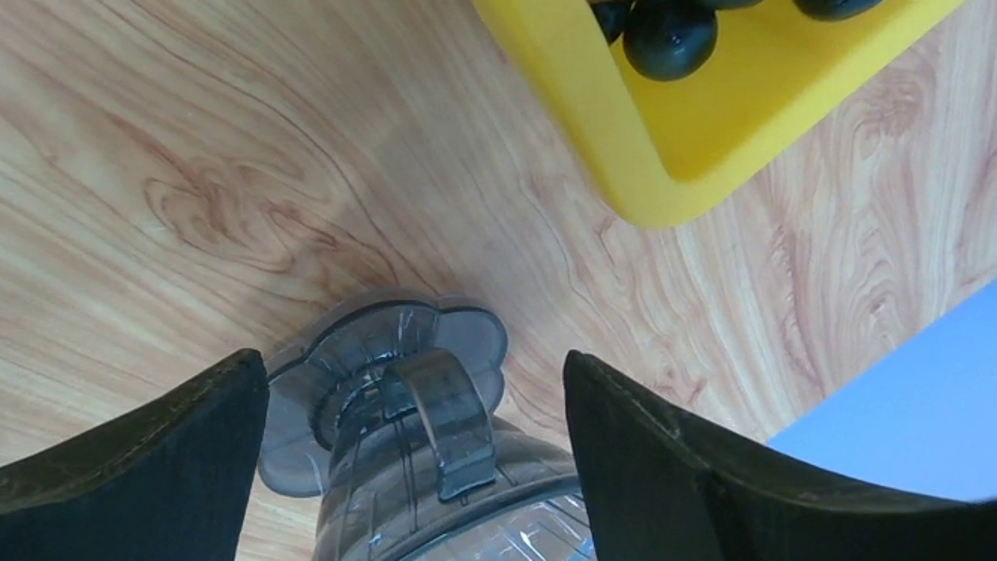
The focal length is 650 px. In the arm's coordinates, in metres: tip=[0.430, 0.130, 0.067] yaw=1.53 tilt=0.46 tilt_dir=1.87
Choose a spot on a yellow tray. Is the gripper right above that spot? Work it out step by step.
Yellow tray: pixel (675, 140)
Spot straight below the gripper: (328, 251)
Offset right in the image: about 0.060 m
Offset up in the image: about 0.047 m
Image right, in the arm's axes = (cos(yaw), sin(yaw)) = (cos(1.53), sin(1.53)) = (0.041, 0.999)
Image up, in the arm's axes = (-sin(yaw), cos(yaw)) = (-0.999, 0.041)
Move = offset right * image right + offset up * image up = 0.060 * (0.041, 0.999) + 0.047 * (-0.999, 0.041) = (-0.044, 0.062) m
Target = tip + move = (0.430, 0.130) + (-0.044, 0.062) = (0.386, 0.192) m
Distance to move = sqrt((-0.044)^2 + 0.062^2) = 0.076 m
Lined up (within 0.02 m)? 0.076 >= 0.02, so no
